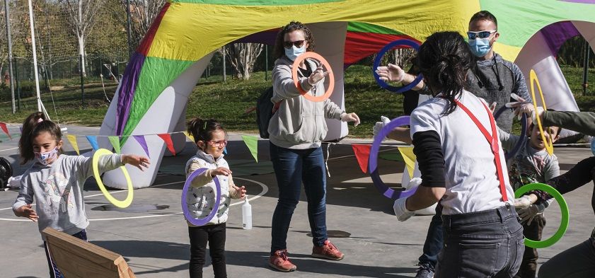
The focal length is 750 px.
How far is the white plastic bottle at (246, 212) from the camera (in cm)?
767.6
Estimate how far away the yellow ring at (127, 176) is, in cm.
479.7
